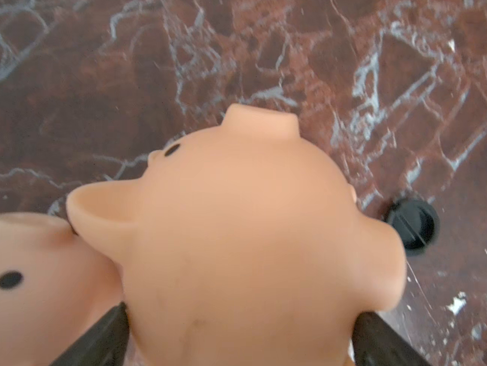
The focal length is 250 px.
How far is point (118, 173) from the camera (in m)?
0.17
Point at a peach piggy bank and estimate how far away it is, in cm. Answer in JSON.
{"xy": [253, 190], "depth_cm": 7.7}
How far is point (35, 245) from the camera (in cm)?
11.1
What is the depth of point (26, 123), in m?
0.17
